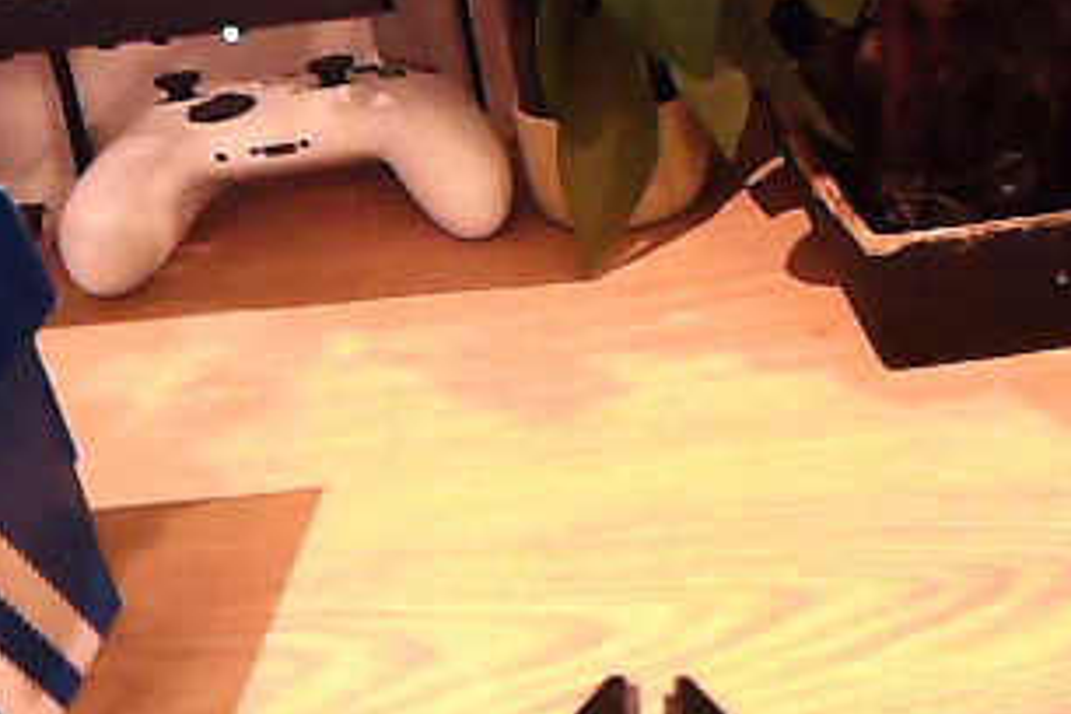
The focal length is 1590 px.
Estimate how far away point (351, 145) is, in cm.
56.9
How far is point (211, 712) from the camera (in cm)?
36.1
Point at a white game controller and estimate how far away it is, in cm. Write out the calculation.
Location: (131, 208)
Endpoints: (69, 196), (491, 130)
Size in the image = sqrt((491 - 69)^2 + (196 - 130)^2) = 427 px
True size ≈ 14.9 cm
Depth = focal length * true size / size in the image = 1590 * 14.9 / 427 = 55.5 cm
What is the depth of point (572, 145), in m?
0.508
